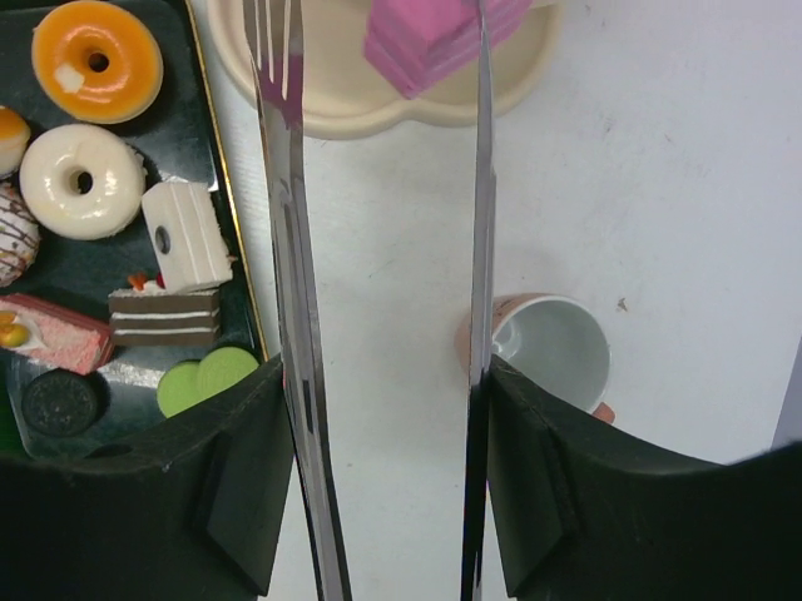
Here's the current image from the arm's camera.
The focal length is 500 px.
Taking image rows numbered from the bottom, is the row of the dark round cookie at [59, 401] minus the row of the cream donut at [82, 178] negative or positive?
Answer:
negative
Would rotating the camera to the left push the chocolate cake slice at [152, 316] further from the centre of view?
Answer:
no
